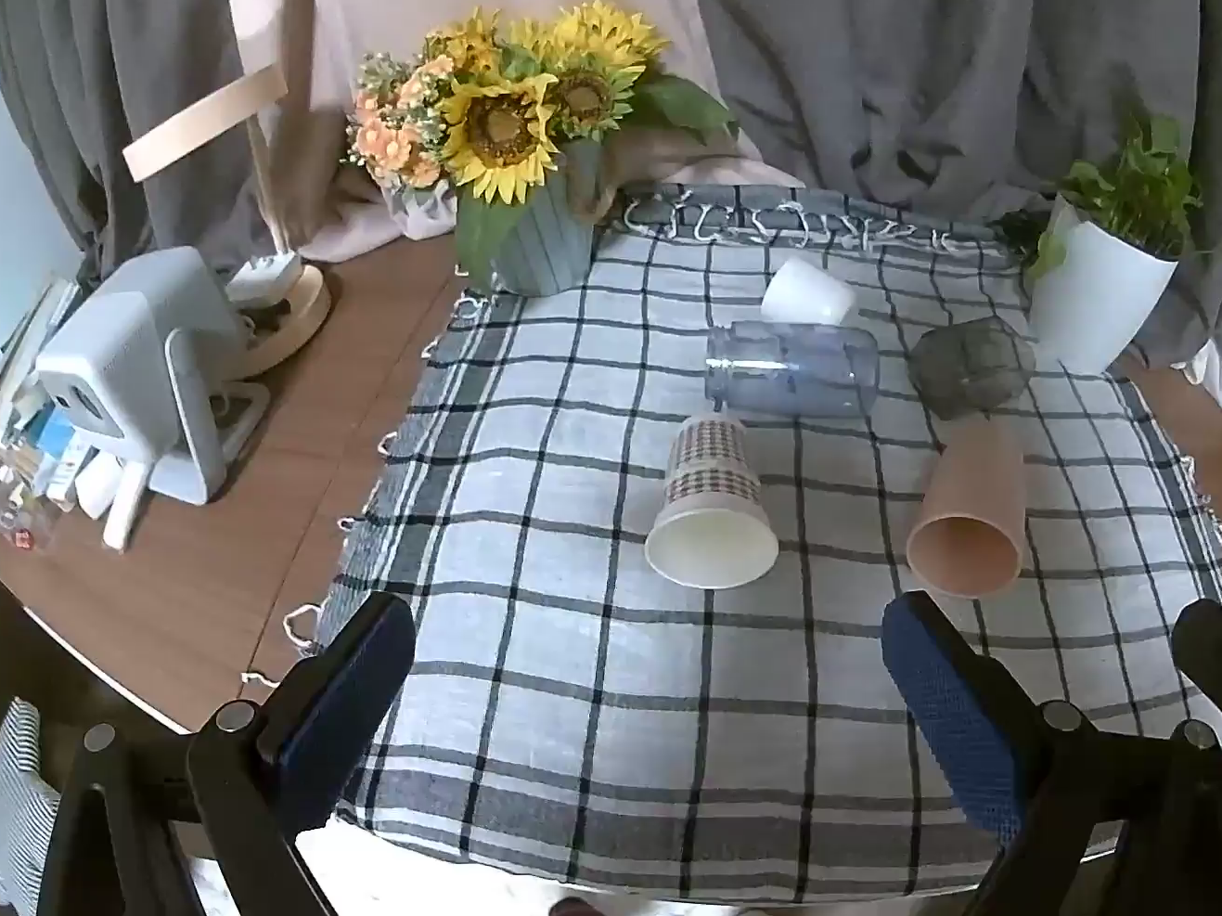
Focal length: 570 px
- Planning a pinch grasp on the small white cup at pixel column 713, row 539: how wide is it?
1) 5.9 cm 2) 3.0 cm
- 1) 5.9 cm
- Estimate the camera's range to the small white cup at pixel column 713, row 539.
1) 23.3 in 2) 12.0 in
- 2) 12.0 in
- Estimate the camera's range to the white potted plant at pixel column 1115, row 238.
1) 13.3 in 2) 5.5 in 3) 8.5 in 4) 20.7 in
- 1) 13.3 in
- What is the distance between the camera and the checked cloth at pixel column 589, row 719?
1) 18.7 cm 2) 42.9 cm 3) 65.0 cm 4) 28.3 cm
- 4) 28.3 cm
